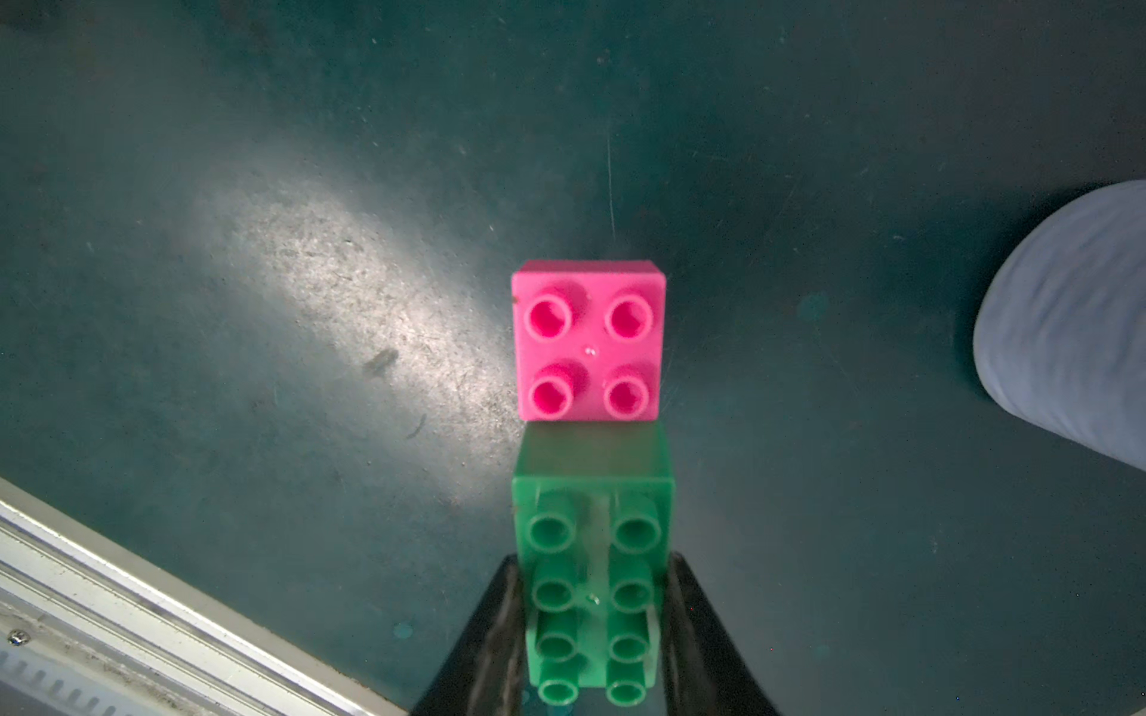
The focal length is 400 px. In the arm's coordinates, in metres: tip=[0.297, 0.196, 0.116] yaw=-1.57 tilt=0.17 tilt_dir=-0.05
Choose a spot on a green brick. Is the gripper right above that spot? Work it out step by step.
Green brick: pixel (594, 485)
Spot straight below the gripper: (579, 582)
Gap right in the image ~ 0.003 m
Gap up in the image ~ 0.029 m
Image right, in the arm's axes = (cos(yaw), sin(yaw)) = (cos(-1.57), sin(-1.57)) = (0.001, -1.000)
Image up, in the arm's axes = (-sin(yaw), cos(yaw)) = (1.000, 0.001)
Move = gap right * image right + gap up * image up = 0.003 * (0.001, -1.000) + 0.029 * (1.000, 0.001) = (0.029, -0.003) m
Goal = tip + move = (0.297, 0.196) + (0.029, -0.003) = (0.326, 0.193) m
Distance to move = sqrt(0.029**2 + (-0.003)**2) = 0.029 m
Lined up (within 0.02 m)? 0.029 >= 0.02, so no
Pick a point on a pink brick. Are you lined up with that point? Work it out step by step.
Pink brick: pixel (587, 306)
Spot straight below the gripper: (579, 582)
Gap right in the image ~ 0.001 m
Gap up in the image ~ 0.060 m
Image right, in the arm's axes = (cos(yaw), sin(yaw)) = (cos(-1.57), sin(-1.57)) = (0.001, -1.000)
Image up, in the arm's axes = (-sin(yaw), cos(yaw)) = (1.000, 0.001)
Move = gap right * image right + gap up * image up = 0.001 * (0.001, -1.000) + 0.060 * (1.000, 0.001) = (0.060, -0.001) m
Goal = tip + move = (0.297, 0.196) + (0.060, -0.001) = (0.357, 0.195) m
Distance to move = sqrt(0.060**2 + (-0.001)**2) = 0.060 m
Lined up (within 0.02 m)? 0.060 >= 0.02, so no
